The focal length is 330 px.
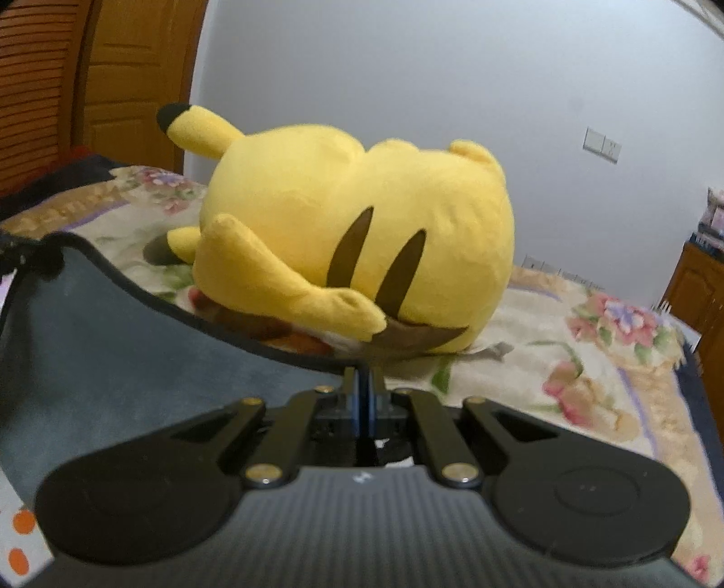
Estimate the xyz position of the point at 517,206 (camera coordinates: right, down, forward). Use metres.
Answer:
(0.638, -0.375, 1.256)

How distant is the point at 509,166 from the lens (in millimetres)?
1198

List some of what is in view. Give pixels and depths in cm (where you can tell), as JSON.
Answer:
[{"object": "wooden door", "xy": [135, 77], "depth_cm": 102.3}, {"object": "towel", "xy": [113, 344]}]

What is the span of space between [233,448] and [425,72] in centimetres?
145.2

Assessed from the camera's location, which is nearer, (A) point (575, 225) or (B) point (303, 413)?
(B) point (303, 413)

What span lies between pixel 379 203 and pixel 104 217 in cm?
56.2

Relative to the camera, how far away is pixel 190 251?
45.1 centimetres

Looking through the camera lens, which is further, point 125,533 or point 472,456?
point 472,456

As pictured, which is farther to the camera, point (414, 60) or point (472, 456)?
point (414, 60)

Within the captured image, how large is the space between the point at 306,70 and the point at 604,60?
1.325 meters

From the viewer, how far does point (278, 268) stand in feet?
0.947

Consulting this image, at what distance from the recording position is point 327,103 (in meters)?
1.300

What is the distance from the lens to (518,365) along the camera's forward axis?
39.9 centimetres

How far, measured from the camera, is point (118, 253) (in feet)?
1.467

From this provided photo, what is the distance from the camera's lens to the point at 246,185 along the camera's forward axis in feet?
1.099

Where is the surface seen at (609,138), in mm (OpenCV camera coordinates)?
(1012, -650, 990)

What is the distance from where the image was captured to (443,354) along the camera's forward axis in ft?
1.282

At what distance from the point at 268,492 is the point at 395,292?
0.281 m
